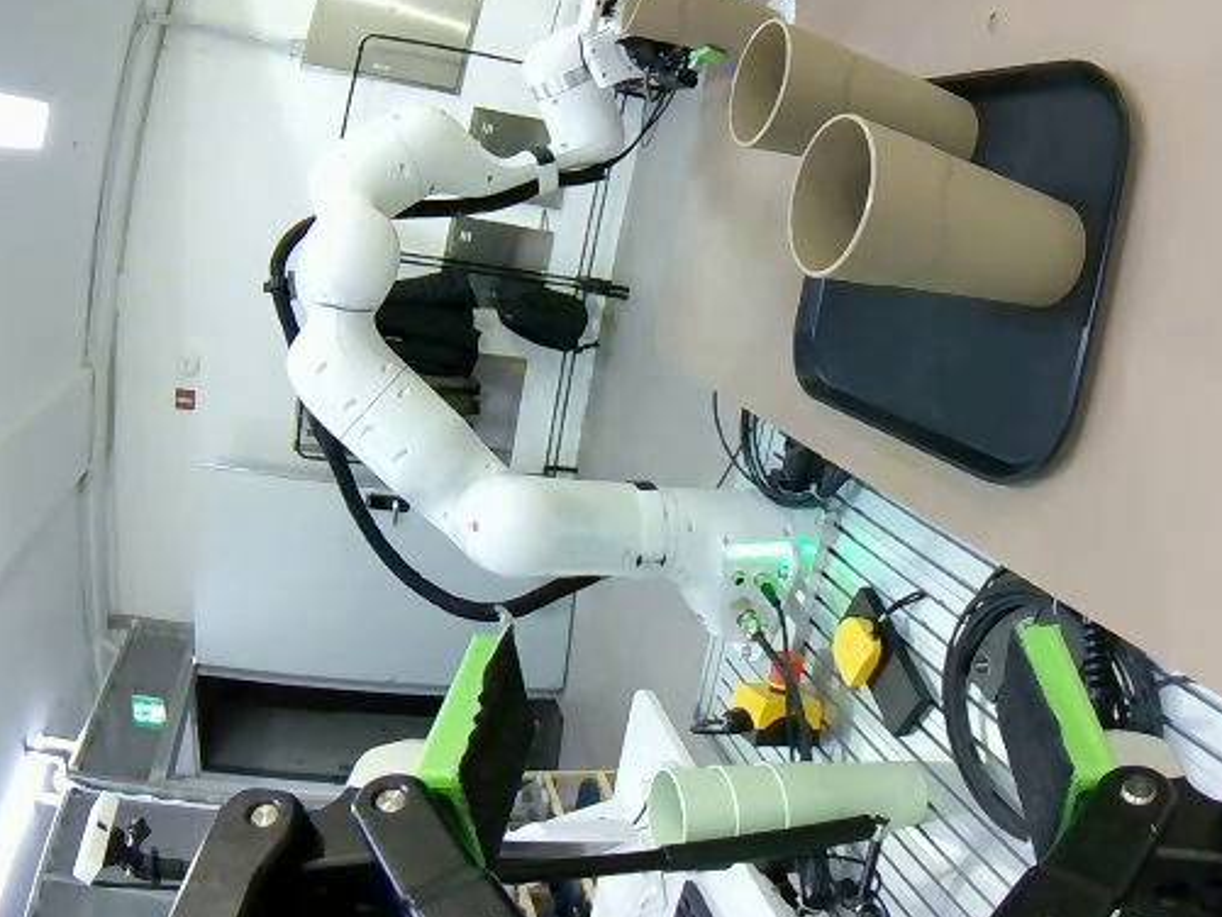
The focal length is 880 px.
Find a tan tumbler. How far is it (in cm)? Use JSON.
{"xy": [891, 210], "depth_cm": 41.3}
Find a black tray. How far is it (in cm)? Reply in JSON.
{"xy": [971, 381], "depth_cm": 57.1}
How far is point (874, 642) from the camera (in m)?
0.835
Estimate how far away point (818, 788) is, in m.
0.713
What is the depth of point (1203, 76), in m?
0.409
